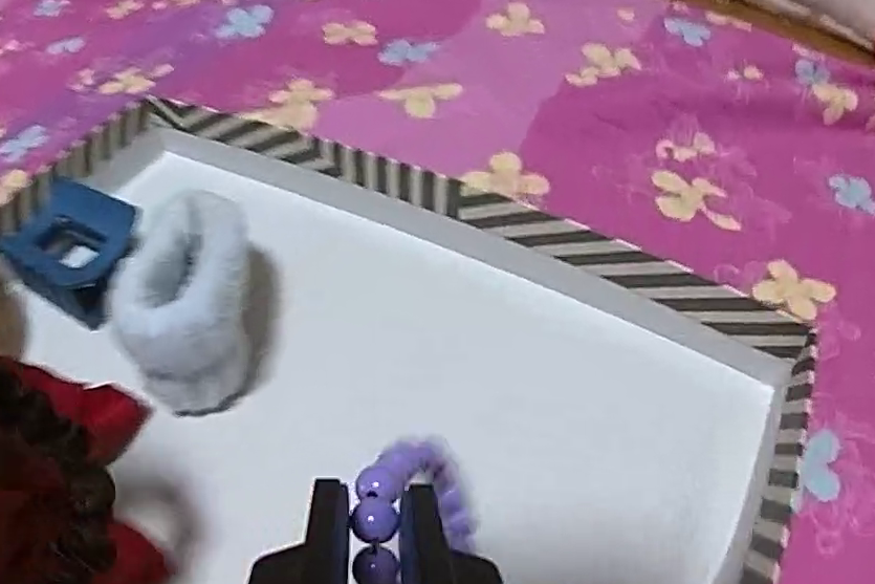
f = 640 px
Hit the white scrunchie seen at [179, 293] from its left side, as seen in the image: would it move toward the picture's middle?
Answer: yes
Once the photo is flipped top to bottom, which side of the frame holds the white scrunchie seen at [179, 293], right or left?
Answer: left
